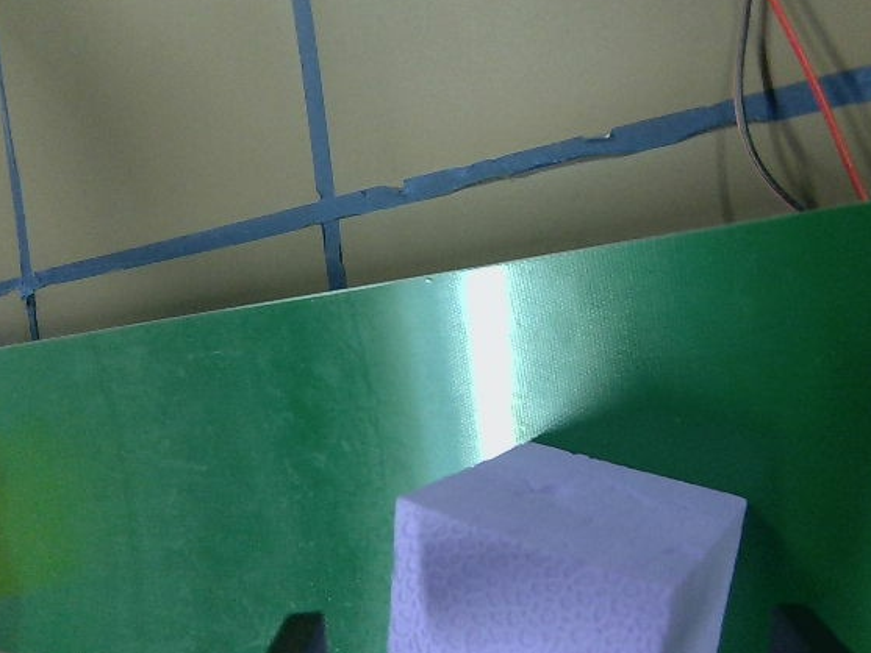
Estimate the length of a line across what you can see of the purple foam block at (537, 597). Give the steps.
True span ≈ 7.8 cm
Edge pixels: (393, 585), (723, 613)
Apparent span = √((723 − 393)² + (613 − 585)²) = 331 px
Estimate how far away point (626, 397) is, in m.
0.191
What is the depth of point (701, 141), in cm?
24.0
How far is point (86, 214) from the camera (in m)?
0.406
